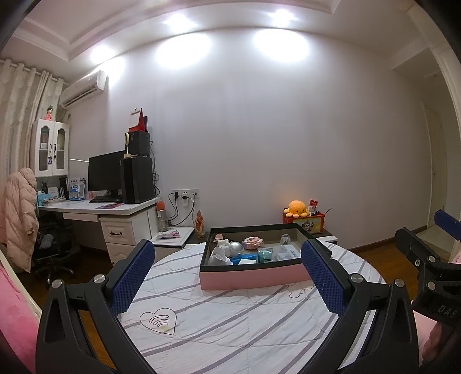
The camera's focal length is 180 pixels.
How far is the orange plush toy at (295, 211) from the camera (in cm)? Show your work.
Physical size ≈ 14.1 cm
Opposite edges: (294, 200), (297, 218)
Size in the image = √((297 - 294)² + (218 - 200)²) = 18 px
Depth = focal length × physical size / size in the image = 180 × 14.1 / 18 = 141.0 cm
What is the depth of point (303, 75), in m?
1.384
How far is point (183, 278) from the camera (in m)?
0.355
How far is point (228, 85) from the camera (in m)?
1.444
